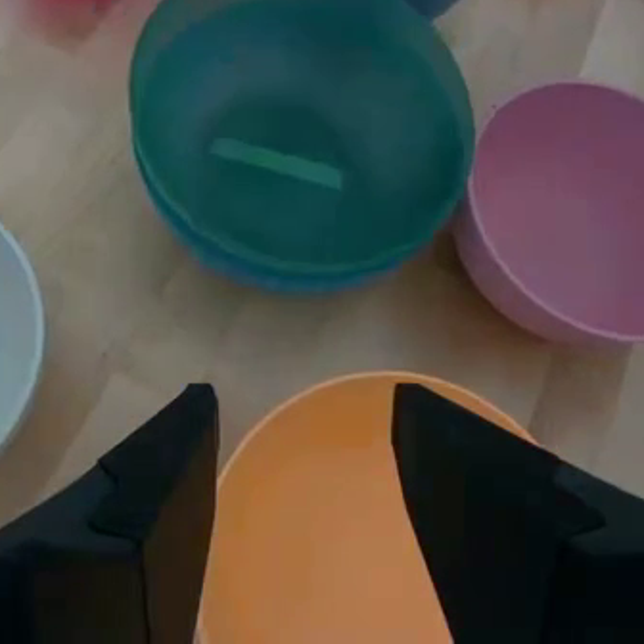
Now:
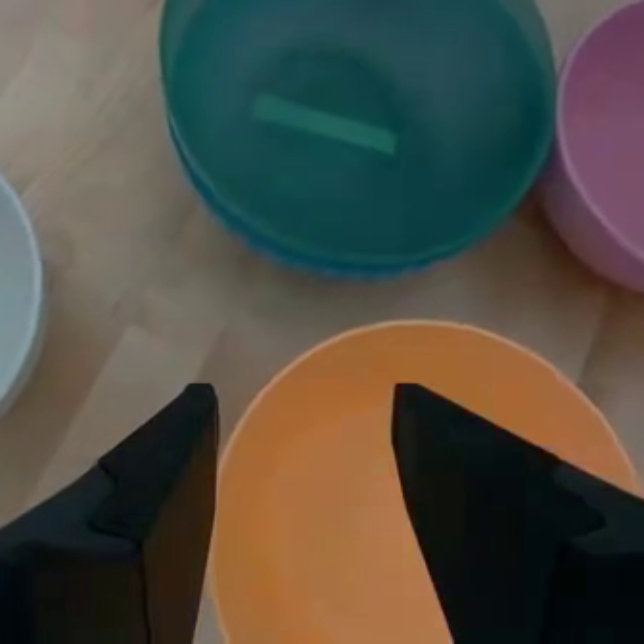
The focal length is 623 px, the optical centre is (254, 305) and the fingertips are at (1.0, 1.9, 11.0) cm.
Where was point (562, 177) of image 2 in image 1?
[474, 233]
